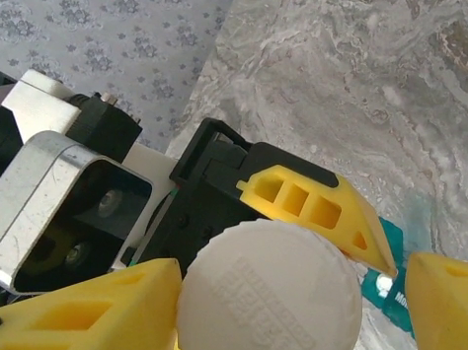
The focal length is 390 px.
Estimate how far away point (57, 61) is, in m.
0.643
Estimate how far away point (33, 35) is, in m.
0.614
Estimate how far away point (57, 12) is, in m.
0.627
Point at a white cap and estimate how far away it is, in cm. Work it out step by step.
Location: (272, 291)
Edge pixels: (182, 292), (359, 292)
Span in pixels = 359 - 182 = 177 px
True span ~ 4.1 cm
Depth = focal length * true span / span in pixels = 390 * 4.1 / 177 = 9.0 cm
